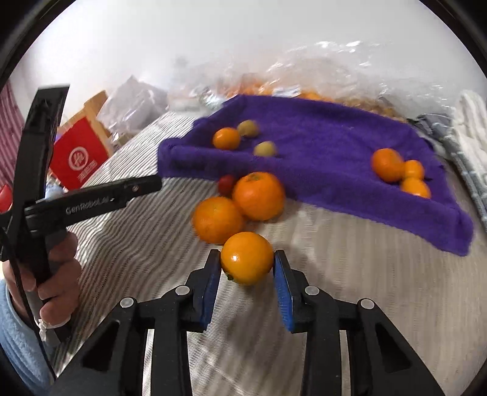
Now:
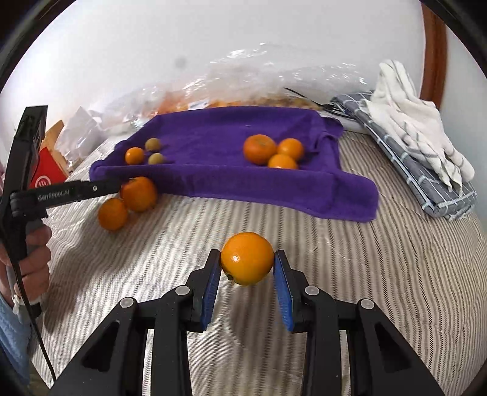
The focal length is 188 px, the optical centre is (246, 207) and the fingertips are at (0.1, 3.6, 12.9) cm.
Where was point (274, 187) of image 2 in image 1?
[417, 215]
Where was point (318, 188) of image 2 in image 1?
[448, 222]
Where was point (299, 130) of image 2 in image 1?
[403, 147]
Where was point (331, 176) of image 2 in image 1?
[457, 213]
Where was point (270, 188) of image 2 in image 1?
[413, 215]
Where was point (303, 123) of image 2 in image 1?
[406, 140]
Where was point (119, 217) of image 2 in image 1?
[226, 224]
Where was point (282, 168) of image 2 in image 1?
[421, 196]
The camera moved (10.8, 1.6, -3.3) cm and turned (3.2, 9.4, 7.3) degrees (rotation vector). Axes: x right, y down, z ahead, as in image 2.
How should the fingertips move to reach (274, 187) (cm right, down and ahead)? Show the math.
Match in image 1: (417, 215)
Lens distortion: too large to triangulate
Depth ≈ 17.4 cm
Right of the camera = (x - centre x) · depth / focal length = (274 - 246) · 17.4 / 188 = 2.6 cm
Down from the camera = (y - centre y) · depth / focal length = (187 - 207) · 17.4 / 188 = -1.9 cm
From the fingertips = (right, down, depth) - fingertips = (2.6, -1.9, 17.4) - (0.1, 3.6, 12.9) = (2.5, -5.5, 4.5) cm
Would closing now pinch that exact spot? no
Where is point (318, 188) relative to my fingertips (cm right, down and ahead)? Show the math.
Match in image 1: (448, 222)
Lens distortion: too large to triangulate
Depth ≈ 16.0 cm
Right of the camera ≈ 6.4 cm
Down from the camera ≈ -1.7 cm
From the fingertips = (right, down, depth) - fingertips = (6.4, -1.7, 16.0) - (0.1, 3.6, 12.9) = (6.3, -5.3, 3.1) cm
Would closing now pinch that exact spot? no
